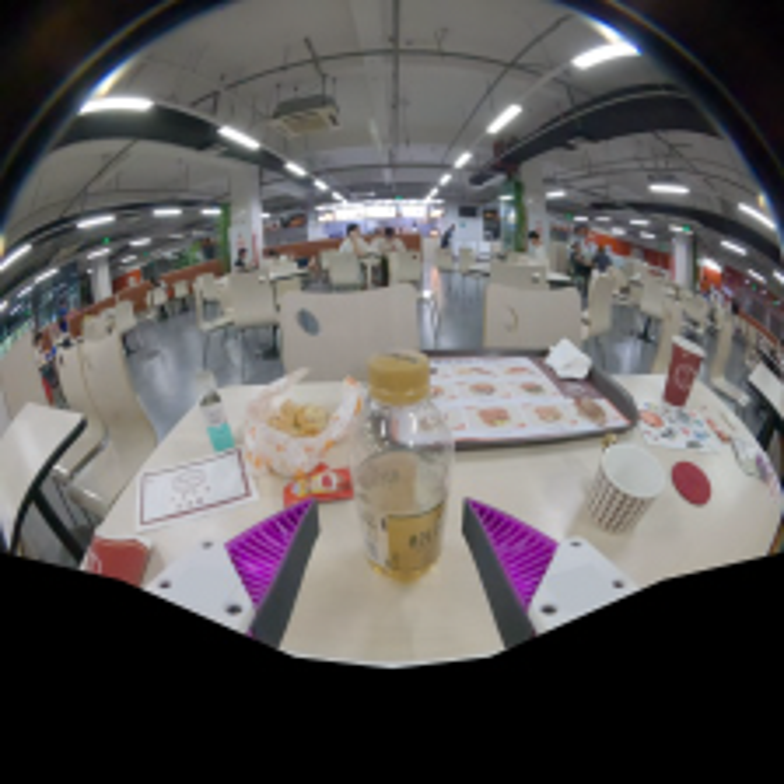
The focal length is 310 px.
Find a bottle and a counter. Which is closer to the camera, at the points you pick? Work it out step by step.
Bottle: pixel (404, 491), depth ≈ 15.2 cm
Counter: pixel (561, 474), depth ≈ 30.8 cm
Comparison: 15.2 < 30.8
Answer: bottle
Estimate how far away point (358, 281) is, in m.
3.601
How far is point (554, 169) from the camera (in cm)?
465.9
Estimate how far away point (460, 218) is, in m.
6.490
